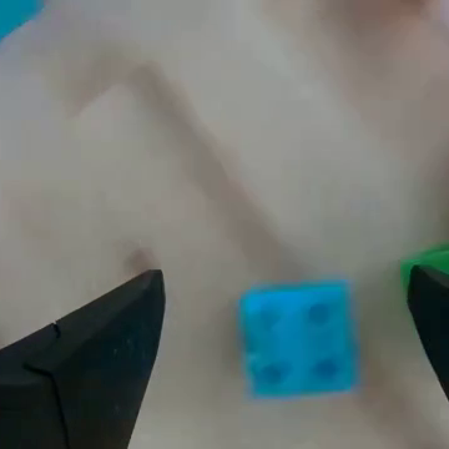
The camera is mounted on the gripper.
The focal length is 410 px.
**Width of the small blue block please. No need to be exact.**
0.03 metres

